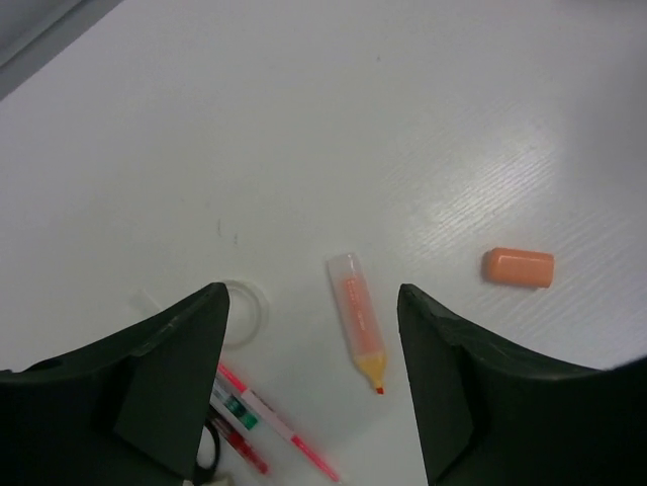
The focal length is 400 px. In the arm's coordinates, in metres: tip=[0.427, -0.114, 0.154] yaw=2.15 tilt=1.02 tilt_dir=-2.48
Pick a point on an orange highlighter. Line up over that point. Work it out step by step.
Orange highlighter: at (354, 304)
Going straight down, the gripper lands at: (344, 295)
Gap right in the picture ≈ 0.007 m
Gap up in the picture ≈ -0.006 m
Picture right, in the arm's axes = (cos(yaw), sin(yaw)) = (cos(2.15), sin(2.15)) = (-0.547, 0.837)
Picture up, in the arm's axes = (-sin(yaw), cos(yaw)) = (-0.837, -0.547)
Move = gap right × picture right + gap up × picture up = 0.007 × (-0.547, 0.837) + (-0.006) × (-0.837, -0.547) = (0.001, 0.009) m
Target = tip + move = (0.427, -0.114) + (0.001, 0.009) = (0.428, -0.105) m
Length of the move = √(0.001² + 0.009²) = 0.009 m
Lined up before the move (within 0.02 m)? 0.009 < 0.02, so yes
